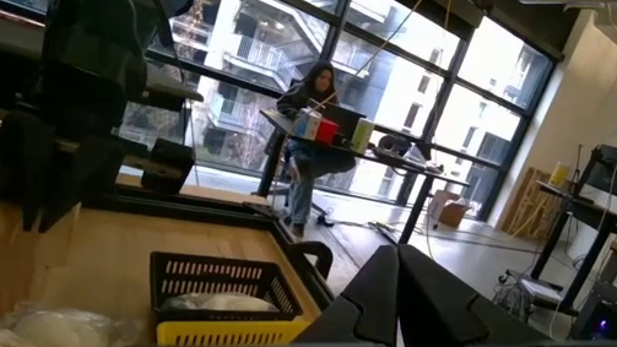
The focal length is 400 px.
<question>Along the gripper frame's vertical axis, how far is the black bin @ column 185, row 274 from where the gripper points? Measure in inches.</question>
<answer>8.0 in down</answer>
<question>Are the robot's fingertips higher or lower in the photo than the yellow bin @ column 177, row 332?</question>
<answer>higher</answer>
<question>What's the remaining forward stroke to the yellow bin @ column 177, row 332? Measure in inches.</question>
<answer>about 7.3 in</answer>
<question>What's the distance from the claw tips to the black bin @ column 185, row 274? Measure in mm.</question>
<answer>about 433 mm</answer>
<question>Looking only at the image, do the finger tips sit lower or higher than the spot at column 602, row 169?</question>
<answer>lower</answer>
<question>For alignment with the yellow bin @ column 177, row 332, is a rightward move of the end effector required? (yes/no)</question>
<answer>no</answer>
